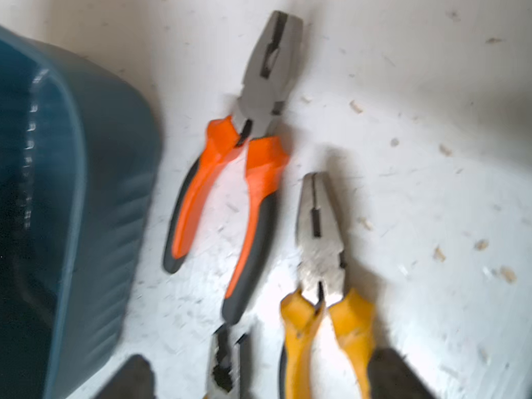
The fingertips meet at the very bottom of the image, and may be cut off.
how much left or right till im lined up with the orange-and-black combination pliers at <249, 125>
Left 0.004m
How far is the orange-and-black combination pliers at <249, 125> beyond where the jaws currently end, along the gripper axis?
(A) 0.329m
(B) 0.227m
(C) 0.157m
(D) 0.108m
(D)
